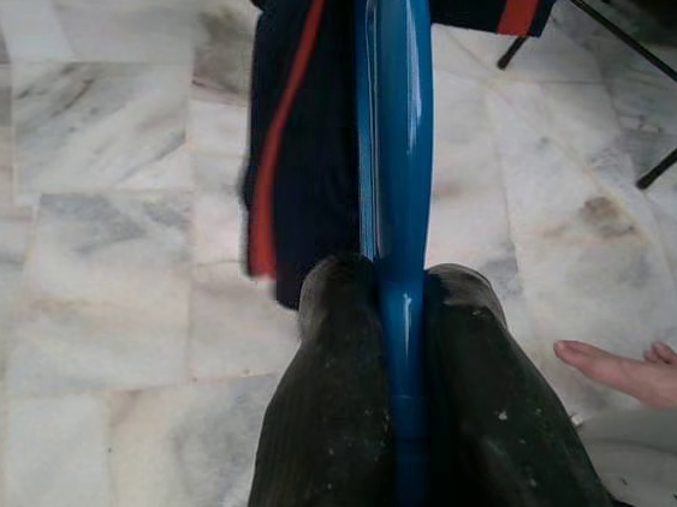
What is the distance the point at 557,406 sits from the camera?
0.199 ft

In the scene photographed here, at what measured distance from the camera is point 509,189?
1002 millimetres

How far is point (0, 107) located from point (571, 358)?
1.131m

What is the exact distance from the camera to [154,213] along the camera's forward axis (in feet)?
2.956

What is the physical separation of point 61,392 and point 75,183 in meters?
0.381

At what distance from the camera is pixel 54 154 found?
0.934 metres

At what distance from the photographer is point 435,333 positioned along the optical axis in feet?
0.231

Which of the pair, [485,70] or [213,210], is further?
[485,70]

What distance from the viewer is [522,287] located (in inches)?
35.86

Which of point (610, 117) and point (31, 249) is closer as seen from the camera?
point (31, 249)

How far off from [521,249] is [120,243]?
2.459 ft

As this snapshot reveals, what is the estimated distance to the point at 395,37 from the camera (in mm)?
70

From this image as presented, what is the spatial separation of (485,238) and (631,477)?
624mm

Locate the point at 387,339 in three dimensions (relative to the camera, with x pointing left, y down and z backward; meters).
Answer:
(-0.008, 0.013, -0.074)

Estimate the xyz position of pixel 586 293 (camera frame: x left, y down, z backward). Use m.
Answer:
(-0.481, 0.079, -0.920)

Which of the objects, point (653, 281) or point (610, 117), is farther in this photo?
point (610, 117)

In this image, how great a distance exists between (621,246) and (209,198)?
830mm

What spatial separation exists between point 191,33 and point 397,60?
1.164 metres

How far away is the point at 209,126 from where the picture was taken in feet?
3.243

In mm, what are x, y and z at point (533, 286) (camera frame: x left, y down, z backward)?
(-374, 64, -914)

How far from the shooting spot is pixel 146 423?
755mm
